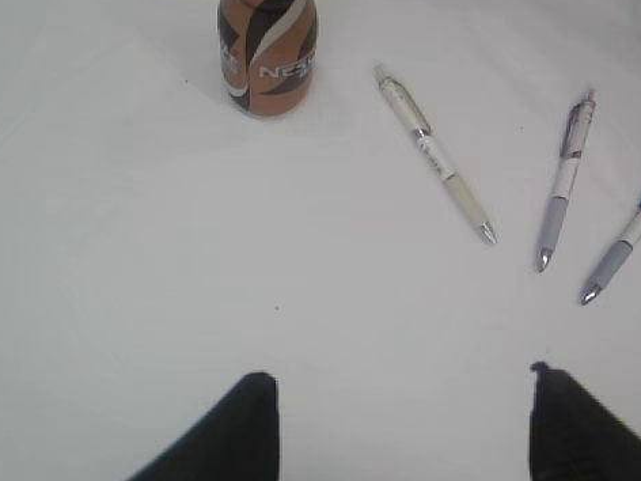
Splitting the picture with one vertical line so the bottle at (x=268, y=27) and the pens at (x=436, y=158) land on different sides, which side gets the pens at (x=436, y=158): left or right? Right
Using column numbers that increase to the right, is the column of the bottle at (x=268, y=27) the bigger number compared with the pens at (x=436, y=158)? No
